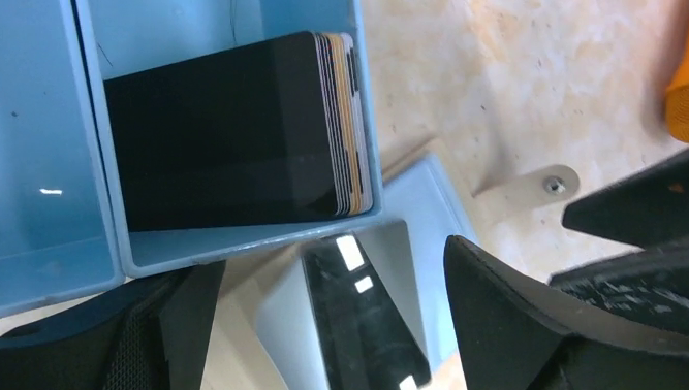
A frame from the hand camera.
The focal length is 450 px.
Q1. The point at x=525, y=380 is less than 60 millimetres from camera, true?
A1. No

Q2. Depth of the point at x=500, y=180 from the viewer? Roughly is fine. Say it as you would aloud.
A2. Two hundred fifty-eight millimetres

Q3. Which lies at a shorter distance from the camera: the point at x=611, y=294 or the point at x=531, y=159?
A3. The point at x=611, y=294

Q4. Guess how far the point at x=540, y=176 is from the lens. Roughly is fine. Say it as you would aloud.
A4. Two hundred forty-six millimetres

